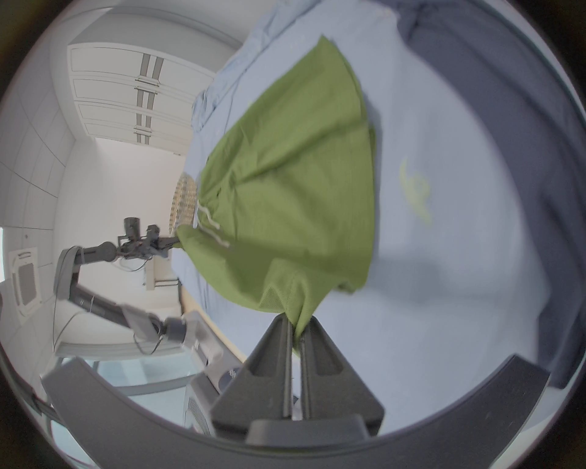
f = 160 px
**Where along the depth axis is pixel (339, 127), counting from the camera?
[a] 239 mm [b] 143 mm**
b

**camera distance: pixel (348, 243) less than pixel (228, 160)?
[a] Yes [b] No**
a

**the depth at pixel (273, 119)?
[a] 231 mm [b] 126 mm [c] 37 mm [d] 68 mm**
a

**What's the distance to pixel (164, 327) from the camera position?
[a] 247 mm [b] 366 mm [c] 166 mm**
b

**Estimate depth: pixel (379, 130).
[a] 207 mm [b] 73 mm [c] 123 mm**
c

